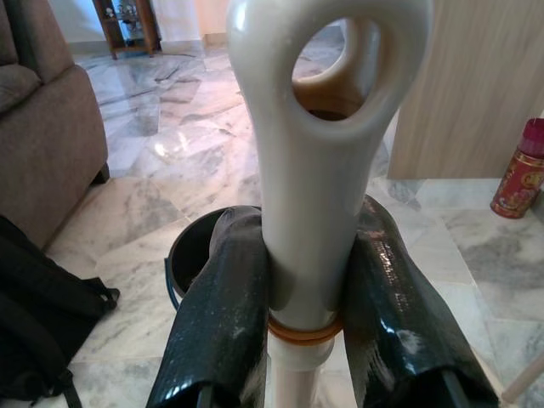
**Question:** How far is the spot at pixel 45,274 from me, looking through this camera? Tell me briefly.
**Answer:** 86.5 centimetres from the camera.

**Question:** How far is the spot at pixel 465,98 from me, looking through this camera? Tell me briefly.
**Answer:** 113.3 centimetres from the camera.

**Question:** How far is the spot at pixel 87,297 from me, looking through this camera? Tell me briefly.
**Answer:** 93.6 centimetres from the camera.

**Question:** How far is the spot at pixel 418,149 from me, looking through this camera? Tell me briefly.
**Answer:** 125.7 centimetres from the camera.

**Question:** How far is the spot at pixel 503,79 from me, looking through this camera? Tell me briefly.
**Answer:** 108.8 centimetres from the camera.

